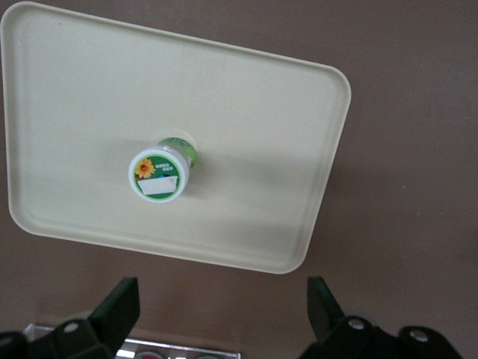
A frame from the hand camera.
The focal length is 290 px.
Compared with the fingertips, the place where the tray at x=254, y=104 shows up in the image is higher.
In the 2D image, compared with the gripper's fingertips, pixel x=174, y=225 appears higher.
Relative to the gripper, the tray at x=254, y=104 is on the right.
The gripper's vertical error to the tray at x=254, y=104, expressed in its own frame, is 11.7 centimeters up.
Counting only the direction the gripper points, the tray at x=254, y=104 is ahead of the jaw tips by 19.6 centimeters.
